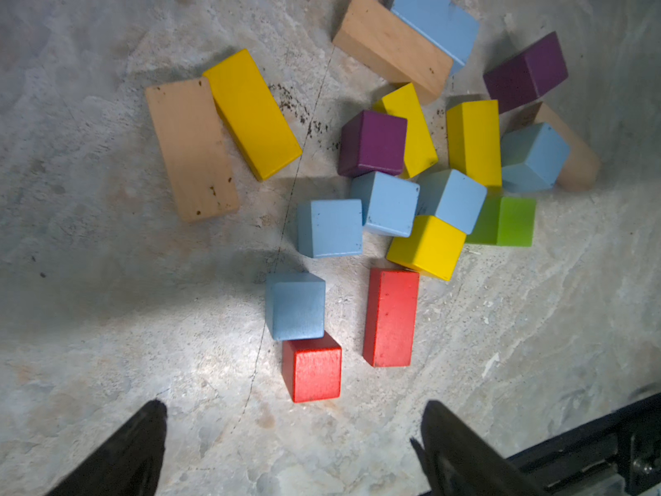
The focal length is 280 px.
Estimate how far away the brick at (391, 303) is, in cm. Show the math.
Actual size ≈ 6.1 cm
Edge pixels: (386, 366), (395, 270)
Apparent size = √((395 − 386)² + (366 − 270)²) = 96 px
Distance from the camera = focal length × actual size ÷ apparent size = 280 × 6.1 ÷ 96 = 17.8 cm
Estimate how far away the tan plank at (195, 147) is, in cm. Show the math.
Actual size ≈ 2.8 cm
Edge pixels: (163, 157), (222, 140)
Apparent size = √((222 − 163)² + (157 − 140)²) = 61 px
Distance from the camera = focal length × actual size ÷ apparent size = 280 × 2.8 ÷ 61 = 12.9 cm
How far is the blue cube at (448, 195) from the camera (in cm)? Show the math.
Actual size ≈ 2.9 cm
Edge pixels: (439, 218), (458, 171)
Apparent size = √((458 − 439)² + (218 − 171)²) = 51 px
Distance from the camera = focal length × actual size ÷ apparent size = 280 × 2.9 ÷ 51 = 15.9 cm
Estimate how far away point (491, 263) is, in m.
0.217
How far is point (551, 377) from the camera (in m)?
0.244
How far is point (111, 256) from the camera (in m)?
0.155
